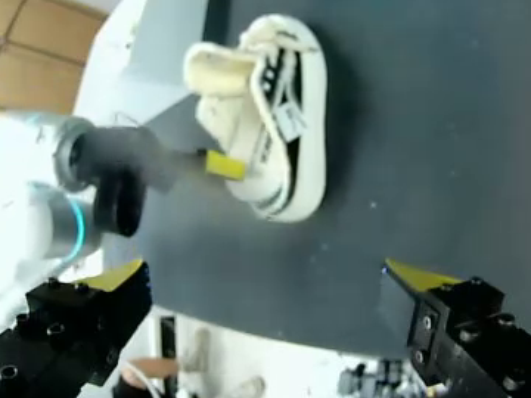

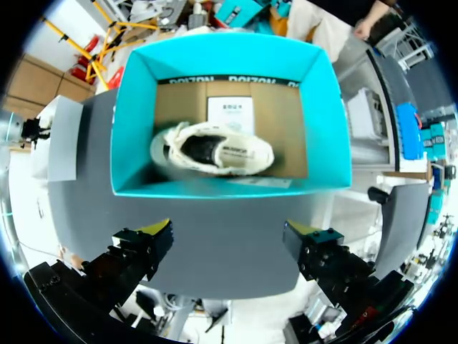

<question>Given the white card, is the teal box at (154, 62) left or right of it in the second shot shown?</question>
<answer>left</answer>
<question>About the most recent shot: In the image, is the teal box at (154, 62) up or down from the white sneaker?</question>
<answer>up</answer>
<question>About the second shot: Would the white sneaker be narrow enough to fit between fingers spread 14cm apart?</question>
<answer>yes</answer>
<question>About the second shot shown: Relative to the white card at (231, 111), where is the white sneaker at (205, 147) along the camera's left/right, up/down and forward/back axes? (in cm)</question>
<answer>left by 4.8cm, down by 9.9cm, back by 7.3cm</answer>
